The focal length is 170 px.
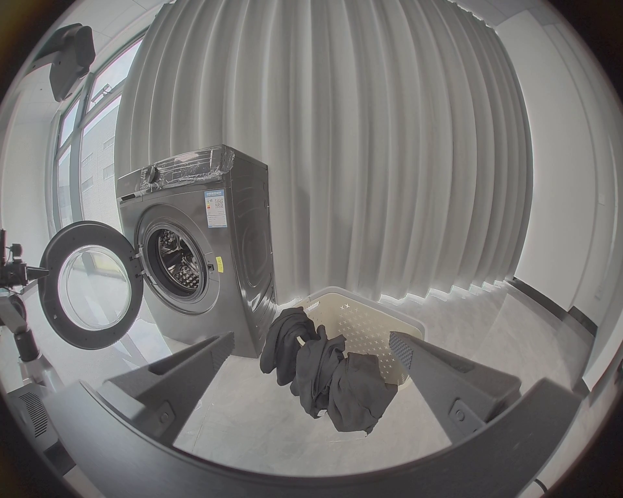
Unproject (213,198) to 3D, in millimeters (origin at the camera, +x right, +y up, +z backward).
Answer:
(-283, 143, -433)

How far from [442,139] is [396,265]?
82.5 cm

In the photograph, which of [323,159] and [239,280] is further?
[323,159]

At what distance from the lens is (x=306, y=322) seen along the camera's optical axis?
17.30 inches

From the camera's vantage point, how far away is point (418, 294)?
1.06 m

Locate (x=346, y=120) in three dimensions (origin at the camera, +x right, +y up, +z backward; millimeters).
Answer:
(176, 659, -726)

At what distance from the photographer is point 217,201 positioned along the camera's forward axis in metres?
0.43

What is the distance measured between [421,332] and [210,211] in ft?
2.29

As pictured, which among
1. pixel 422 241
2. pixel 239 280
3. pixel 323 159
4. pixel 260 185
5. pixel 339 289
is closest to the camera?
pixel 239 280

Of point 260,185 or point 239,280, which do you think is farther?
point 260,185

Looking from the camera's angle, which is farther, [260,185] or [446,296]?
[446,296]

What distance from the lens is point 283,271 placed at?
38.38 inches

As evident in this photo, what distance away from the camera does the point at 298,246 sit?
992 mm

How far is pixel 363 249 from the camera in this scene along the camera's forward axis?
984 millimetres

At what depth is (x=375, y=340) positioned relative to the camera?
539 millimetres

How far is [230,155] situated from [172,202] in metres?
0.25

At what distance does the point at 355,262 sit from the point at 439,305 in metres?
0.71

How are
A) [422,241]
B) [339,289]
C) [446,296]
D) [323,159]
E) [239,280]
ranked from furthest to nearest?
[446,296] > [422,241] > [323,159] > [339,289] > [239,280]

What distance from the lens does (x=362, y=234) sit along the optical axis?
930 millimetres

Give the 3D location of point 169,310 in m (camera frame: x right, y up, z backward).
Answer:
(-0.647, -0.280, -0.595)

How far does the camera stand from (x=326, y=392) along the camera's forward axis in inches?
12.64

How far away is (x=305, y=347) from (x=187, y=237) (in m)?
0.50

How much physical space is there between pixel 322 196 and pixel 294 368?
781mm
